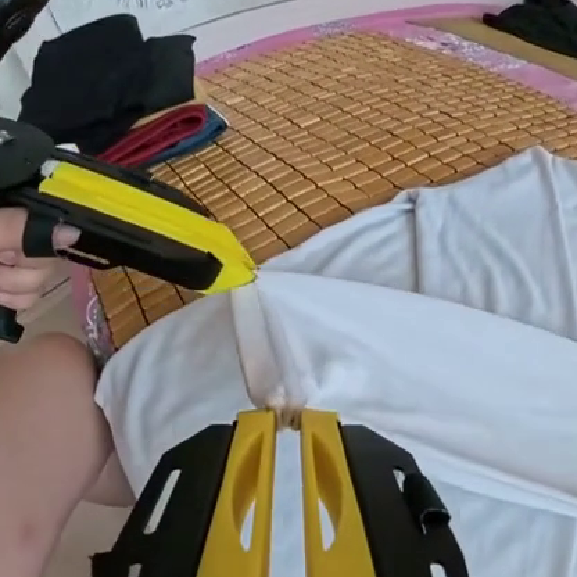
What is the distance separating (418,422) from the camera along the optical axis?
0.226 metres

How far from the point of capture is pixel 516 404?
22.9 cm

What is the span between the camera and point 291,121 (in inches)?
22.11

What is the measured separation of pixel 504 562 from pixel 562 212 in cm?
34.0

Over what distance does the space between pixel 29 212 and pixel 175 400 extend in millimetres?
172

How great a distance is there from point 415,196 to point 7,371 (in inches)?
15.71

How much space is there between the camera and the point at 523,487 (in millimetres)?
191

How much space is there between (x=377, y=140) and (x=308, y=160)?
0.095 meters

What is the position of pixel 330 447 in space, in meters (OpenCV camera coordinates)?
(0.011, 0.040, 0.093)

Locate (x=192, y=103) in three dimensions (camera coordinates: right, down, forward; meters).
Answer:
(-0.118, -0.242, 0.479)

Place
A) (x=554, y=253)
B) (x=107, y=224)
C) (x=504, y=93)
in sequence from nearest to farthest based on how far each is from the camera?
(x=107, y=224) < (x=554, y=253) < (x=504, y=93)

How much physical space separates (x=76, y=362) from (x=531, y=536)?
386 millimetres

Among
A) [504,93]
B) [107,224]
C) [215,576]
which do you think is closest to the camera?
[215,576]

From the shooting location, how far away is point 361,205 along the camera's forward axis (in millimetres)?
395

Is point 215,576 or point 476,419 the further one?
point 476,419

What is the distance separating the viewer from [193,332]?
0.304m

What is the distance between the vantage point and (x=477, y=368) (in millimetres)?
243

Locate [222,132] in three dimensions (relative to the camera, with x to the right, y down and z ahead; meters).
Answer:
(-0.093, -0.233, 0.565)

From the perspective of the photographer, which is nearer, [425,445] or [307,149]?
[425,445]

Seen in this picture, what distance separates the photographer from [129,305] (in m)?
0.355

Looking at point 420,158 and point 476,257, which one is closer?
point 476,257

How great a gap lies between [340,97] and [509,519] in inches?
23.63

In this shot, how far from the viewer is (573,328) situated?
0.878ft
